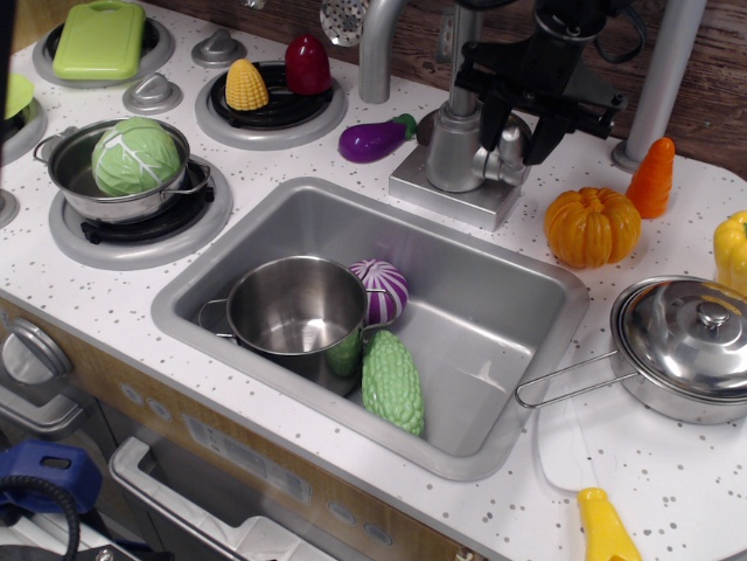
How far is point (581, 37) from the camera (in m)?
0.38
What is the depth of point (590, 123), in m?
0.44
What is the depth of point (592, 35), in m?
0.38
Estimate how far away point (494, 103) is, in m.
0.44
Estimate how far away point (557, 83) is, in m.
0.42
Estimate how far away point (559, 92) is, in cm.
42.0
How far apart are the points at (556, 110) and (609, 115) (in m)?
0.03
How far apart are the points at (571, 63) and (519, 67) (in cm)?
3.7
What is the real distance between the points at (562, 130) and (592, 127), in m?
0.02
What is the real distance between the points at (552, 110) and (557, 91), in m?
0.02
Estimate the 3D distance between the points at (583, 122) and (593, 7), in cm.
8.2
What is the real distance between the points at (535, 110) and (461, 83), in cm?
5.0
